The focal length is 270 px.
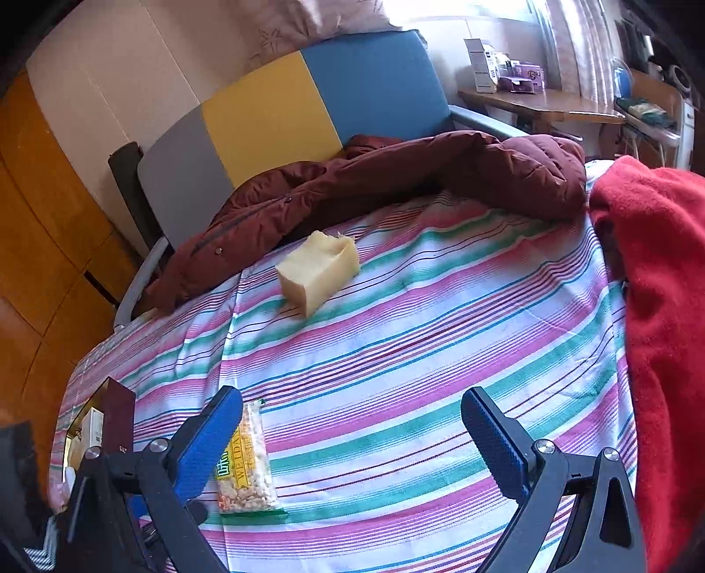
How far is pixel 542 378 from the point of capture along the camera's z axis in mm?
166

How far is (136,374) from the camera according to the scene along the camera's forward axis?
34.1cm

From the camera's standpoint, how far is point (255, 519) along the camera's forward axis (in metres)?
0.16

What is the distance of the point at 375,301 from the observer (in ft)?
0.88

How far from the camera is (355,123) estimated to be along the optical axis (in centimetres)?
68.2

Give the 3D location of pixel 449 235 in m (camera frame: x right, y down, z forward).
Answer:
(0.114, -0.085, 0.292)

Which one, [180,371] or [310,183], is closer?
[180,371]

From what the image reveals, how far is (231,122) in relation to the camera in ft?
2.14

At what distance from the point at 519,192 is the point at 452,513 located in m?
0.30

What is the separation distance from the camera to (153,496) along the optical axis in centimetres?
4.1

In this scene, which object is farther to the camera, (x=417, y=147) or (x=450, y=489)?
(x=417, y=147)

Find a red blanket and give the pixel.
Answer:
(661, 309)

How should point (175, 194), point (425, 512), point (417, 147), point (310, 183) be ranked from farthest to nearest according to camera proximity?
point (175, 194), point (310, 183), point (417, 147), point (425, 512)

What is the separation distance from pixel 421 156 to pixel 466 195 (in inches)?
3.30

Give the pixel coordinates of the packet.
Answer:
(244,462)

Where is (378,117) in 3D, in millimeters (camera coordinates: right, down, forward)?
(82, -581, 672)

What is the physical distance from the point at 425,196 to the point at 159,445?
38.9 centimetres

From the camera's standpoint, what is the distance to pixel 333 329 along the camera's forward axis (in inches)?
10.35

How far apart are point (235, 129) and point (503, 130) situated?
77.8 centimetres
